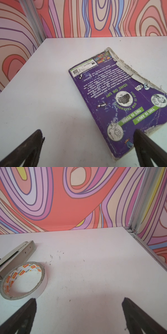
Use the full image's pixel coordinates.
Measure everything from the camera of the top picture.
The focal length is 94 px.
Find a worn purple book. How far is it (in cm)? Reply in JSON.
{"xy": [119, 94], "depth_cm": 17.6}
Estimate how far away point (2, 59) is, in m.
0.284
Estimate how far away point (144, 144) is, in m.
0.078
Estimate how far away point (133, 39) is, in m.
0.350
